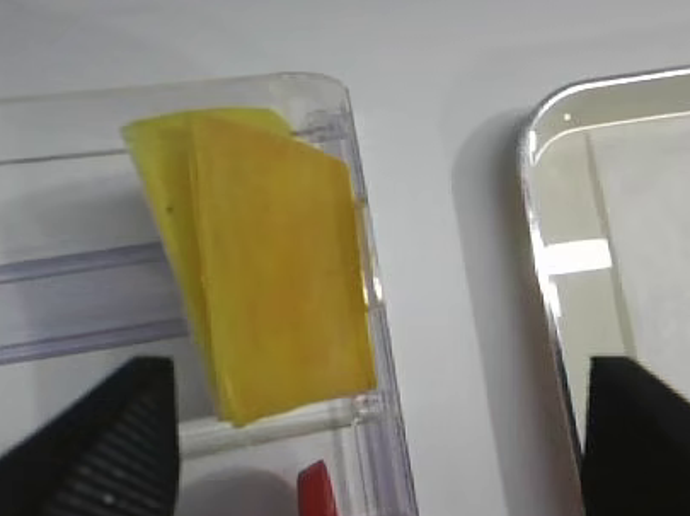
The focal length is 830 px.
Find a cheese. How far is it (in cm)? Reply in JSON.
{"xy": [278, 273], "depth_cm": 24.2}
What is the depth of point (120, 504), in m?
0.10
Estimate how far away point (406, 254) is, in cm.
30.7
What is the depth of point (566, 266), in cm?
30.6
